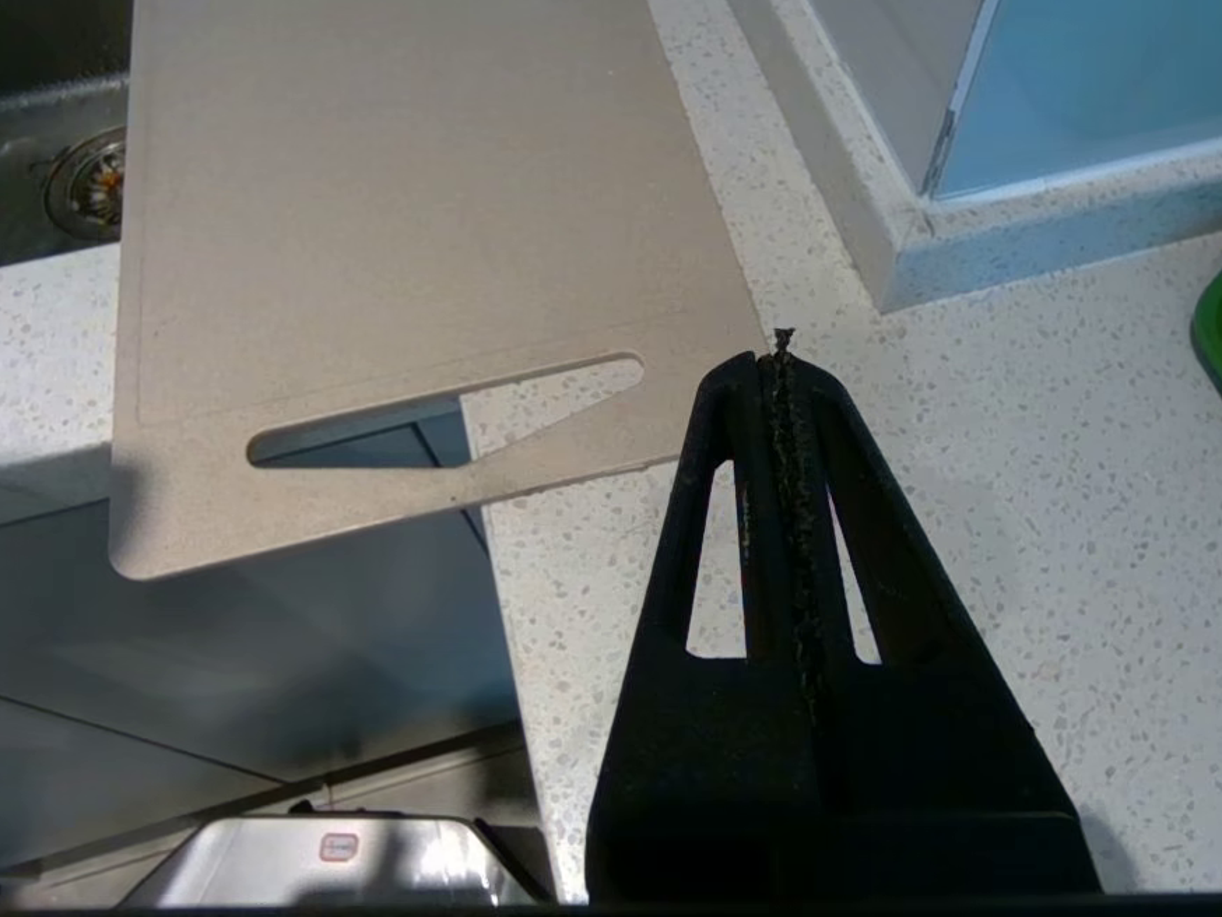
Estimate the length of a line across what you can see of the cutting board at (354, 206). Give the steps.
Physical size ≈ 24.8 cm
Edge pixels: (122, 260), (689, 130)
Size in pixels = √((689 − 122)² + (260 − 130)²) = 582 px
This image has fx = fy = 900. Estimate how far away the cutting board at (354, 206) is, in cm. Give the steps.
Depth = focal length × physical size / size in pixels = 900 × 24.8 / 582 = 38.4 cm
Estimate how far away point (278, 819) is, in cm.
82.9
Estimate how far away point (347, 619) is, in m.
0.590
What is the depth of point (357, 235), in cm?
37.9
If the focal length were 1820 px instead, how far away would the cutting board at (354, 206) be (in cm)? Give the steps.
Depth = focal length × physical size / size in pixels = 1820 × 24.8 / 582 = 77.6 cm
